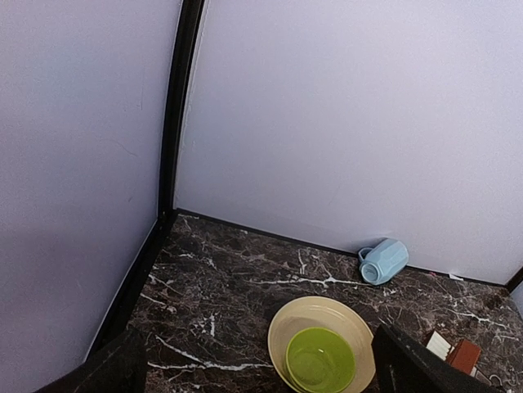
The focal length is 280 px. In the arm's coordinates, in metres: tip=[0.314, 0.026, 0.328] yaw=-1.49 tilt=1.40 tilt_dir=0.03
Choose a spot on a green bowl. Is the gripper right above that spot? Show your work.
Green bowl: at (320, 362)
Going straight down, the gripper lands: below the image
Gap right in the image ≈ 0.180 m
Gap up in the image ≈ 0.126 m
Image right, in the arm's axes = (cos(yaw), sin(yaw)) = (cos(-1.49), sin(-1.49)) = (0.081, -0.997)
Image up, in the arm's axes = (-sin(yaw), cos(yaw)) = (0.997, 0.081)
Move = gap right × image right + gap up × image up = 0.180 × (0.081, -0.997) + 0.126 × (0.997, 0.081) = (0.140, -0.169) m
Target = tip + move = (0.314, 0.026) + (0.140, -0.169) = (0.454, -0.143) m
Distance to move = √(0.140² + (-0.169)²) = 0.219 m
Lined up (within 0.02 m)? 0.219 ≥ 0.02, so no
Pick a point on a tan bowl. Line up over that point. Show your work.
Tan bowl: at (307, 311)
Going straight down, the gripper lands: below the image
Gap right in the image ≈ 0.171 m
Gap up in the image ≈ 0.228 m
Image right, in the arm's axes = (cos(yaw), sin(yaw)) = (cos(-1.49), sin(-1.49)) = (0.081, -0.997)
Image up, in the arm's axes = (-sin(yaw), cos(yaw)) = (0.997, 0.081)
Move = gap right × image right + gap up × image up = 0.171 × (0.081, -0.997) + 0.228 × (0.997, 0.081) = (0.241, -0.152) m
Target = tip + move = (0.314, 0.026) + (0.241, -0.152) = (0.555, -0.126) m
Distance to move = √(0.241² + (-0.152)²) = 0.285 m
Lined up before moving (within 0.02 m)? 0.285 ≥ 0.02, so no
